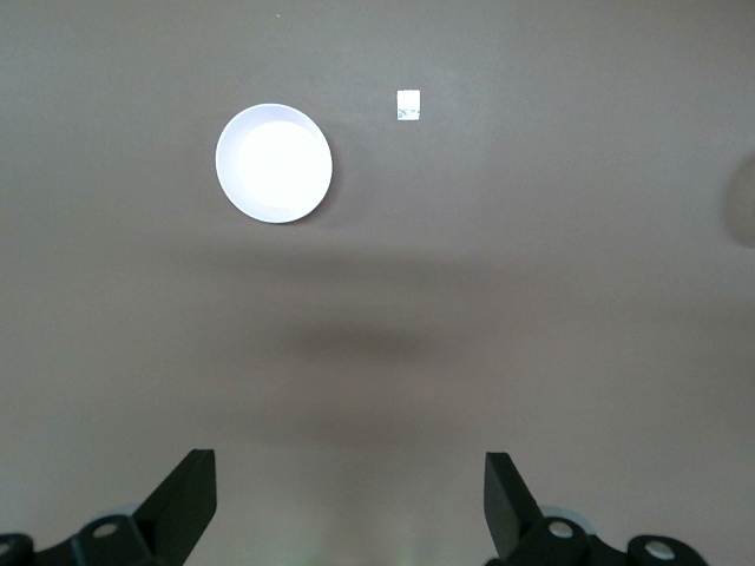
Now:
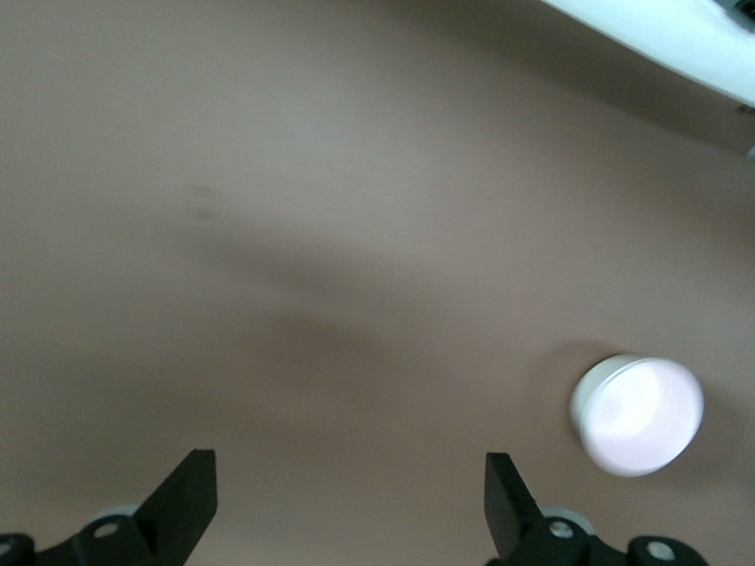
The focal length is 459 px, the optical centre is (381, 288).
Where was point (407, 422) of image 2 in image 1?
[613, 253]
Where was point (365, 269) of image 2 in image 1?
[555, 120]
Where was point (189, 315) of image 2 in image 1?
[416, 196]
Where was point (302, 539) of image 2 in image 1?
[537, 374]
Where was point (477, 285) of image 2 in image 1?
[660, 110]
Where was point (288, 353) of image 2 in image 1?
[501, 210]
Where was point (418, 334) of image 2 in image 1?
[611, 169]
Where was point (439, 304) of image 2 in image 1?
[627, 137]
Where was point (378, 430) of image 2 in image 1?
[588, 265]
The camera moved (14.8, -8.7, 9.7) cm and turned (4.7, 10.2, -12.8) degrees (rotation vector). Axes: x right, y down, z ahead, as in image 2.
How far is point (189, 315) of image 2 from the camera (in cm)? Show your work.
In image 1: (416, 196)
Lens distortion: small
Without the rotation = (416, 196) rotated by (-4.7, -10.2, 12.8) degrees = (350, 235)
Shift in x = 350 - 189 = 161 px
Pixels from centre = 350 - 381 = -31 px
Depth = (focal length * move right - pixels from centre * move ahead) / shift = (459 * 14.8 - (-31) * 9.7) / 161 = (6793.2 - (-300.7)) / 161 = 7093.9 / 161 = 44.1 cm
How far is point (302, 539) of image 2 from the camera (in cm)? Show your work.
In image 1: (537, 374)
Lens distortion: small
Without the rotation = (537, 374) rotated by (-4.7, -10.2, 12.8) degrees = (427, 432)
Shift in x = 427 - 302 = 125 px
Pixels from centre = 427 - 381 = 46 px
Depth = (focal length * move right - pixels from centre * move ahead) / shift = (459 * 14.8 - 46 * 9.7) / 125 = (6793.2 - 446.2) / 125 = 6347 / 125 = 50.8 cm
